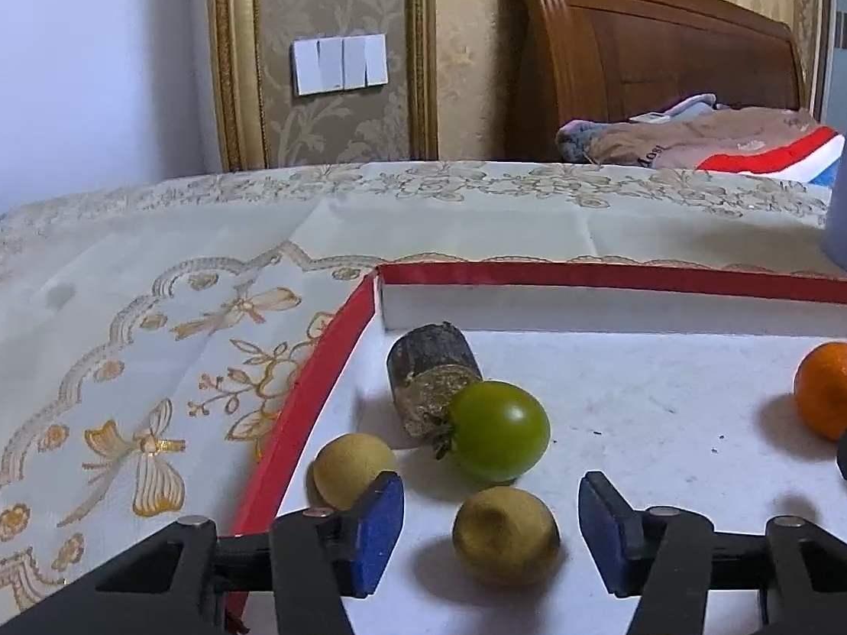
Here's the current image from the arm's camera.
please estimate depth for the small yellow-green fruit near column 507, row 540
14.6 cm
Give the depth of the green tomato relative to the camera.
18.1 cm
How much distance lies between the small yellow-green fruit near column 507, row 540 and the green tomato near column 499, row 426, point to point?
4.3 cm
